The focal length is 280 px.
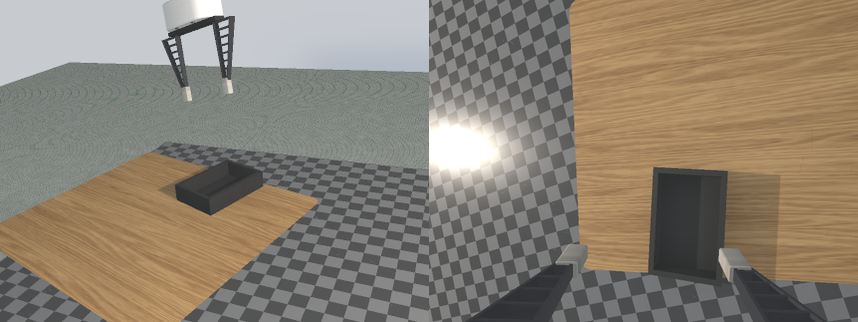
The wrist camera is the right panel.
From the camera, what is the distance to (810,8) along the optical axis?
0.882ft

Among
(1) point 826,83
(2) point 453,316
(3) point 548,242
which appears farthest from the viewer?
(2) point 453,316

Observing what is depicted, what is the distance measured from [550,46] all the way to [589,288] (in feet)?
1.014

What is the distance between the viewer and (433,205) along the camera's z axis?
418 millimetres

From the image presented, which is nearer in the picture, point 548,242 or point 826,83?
point 826,83

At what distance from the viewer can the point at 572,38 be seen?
351mm

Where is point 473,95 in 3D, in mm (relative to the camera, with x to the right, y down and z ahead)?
(-242, -93, 399)

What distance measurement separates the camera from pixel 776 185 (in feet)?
0.897

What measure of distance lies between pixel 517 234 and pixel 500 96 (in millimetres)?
190

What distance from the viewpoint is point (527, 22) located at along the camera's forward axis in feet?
1.224

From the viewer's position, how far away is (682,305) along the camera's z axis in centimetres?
29.9

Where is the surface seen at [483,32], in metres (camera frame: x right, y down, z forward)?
(-0.226, -0.181, 0.396)

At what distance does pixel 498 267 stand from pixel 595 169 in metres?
0.197

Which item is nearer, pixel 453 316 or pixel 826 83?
pixel 826 83

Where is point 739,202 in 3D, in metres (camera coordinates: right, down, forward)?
(0.100, 0.043, 0.284)

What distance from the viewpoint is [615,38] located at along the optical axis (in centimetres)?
33.2

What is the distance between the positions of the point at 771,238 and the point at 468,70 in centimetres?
45.3

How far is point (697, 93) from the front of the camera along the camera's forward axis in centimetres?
30.1

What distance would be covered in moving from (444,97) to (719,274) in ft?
1.470

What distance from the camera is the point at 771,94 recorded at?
10.92 inches

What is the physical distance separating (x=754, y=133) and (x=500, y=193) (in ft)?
1.090

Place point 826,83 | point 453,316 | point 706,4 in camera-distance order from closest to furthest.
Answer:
point 826,83, point 706,4, point 453,316
